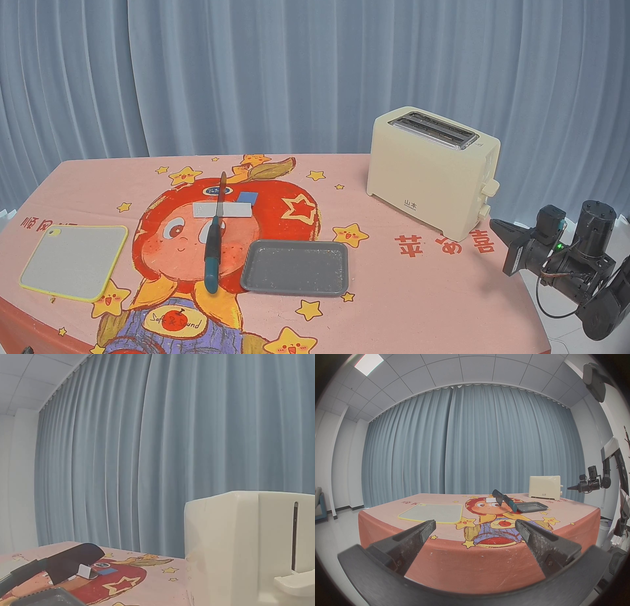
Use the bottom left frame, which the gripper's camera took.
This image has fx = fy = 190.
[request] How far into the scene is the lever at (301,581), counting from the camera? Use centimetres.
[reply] 9.2 cm
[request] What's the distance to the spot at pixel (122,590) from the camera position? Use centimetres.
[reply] 32.7 cm
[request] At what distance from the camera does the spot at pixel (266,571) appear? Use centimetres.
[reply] 11.1 cm
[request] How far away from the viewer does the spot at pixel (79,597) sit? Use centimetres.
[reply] 31.2 cm
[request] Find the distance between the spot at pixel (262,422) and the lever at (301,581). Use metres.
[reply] 0.903 m
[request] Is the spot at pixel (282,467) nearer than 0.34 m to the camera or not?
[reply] No
